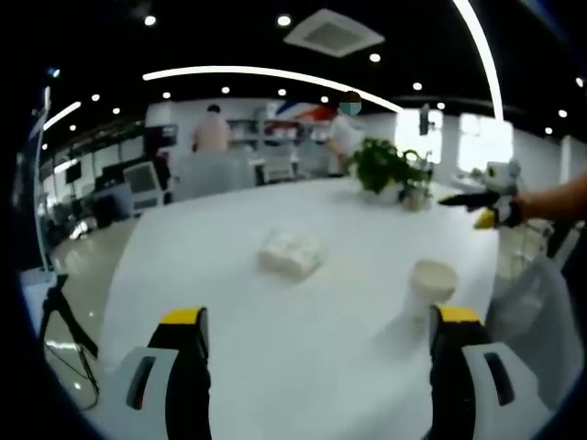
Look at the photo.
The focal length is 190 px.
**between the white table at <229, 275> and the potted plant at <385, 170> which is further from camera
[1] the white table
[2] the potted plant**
[2]

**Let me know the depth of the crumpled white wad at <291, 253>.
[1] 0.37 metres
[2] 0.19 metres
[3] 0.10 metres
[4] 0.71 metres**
[1]

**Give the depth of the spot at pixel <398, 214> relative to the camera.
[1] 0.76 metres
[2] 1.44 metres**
[1]

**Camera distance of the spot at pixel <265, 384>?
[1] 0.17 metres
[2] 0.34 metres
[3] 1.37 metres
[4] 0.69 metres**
[1]

